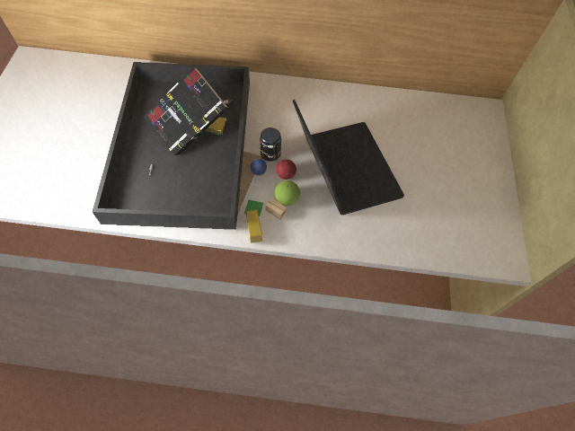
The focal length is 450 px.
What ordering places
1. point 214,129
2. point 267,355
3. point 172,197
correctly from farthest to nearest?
point 214,129 → point 172,197 → point 267,355

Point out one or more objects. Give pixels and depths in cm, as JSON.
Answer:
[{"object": "block", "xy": [253, 226], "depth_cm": 128.6}, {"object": "ball", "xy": [258, 167], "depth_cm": 138.1}, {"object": "laptop", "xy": [352, 166], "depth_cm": 143.7}, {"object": "book", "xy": [186, 111], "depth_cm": 138.6}]

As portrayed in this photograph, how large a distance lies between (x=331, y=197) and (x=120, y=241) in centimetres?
107.6

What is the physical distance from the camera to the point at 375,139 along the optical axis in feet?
4.956

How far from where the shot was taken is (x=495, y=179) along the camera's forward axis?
4.745 ft

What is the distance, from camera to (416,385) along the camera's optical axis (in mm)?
1121

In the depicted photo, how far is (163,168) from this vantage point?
142.2 centimetres

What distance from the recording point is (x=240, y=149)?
4.524 feet

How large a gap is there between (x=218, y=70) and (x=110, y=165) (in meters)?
0.508

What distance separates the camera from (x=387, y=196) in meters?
1.387

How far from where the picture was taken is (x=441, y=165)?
4.809ft

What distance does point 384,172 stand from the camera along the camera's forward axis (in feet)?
4.691

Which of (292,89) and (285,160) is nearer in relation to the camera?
(285,160)

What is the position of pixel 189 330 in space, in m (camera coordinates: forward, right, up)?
(0.912, -0.201, -0.236)

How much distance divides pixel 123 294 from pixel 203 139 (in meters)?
0.829

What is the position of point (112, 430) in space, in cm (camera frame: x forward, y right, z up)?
(161.9, -63.3, -77.9)

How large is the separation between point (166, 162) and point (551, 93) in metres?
1.171

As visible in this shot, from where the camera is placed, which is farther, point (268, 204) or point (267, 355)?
point (268, 204)
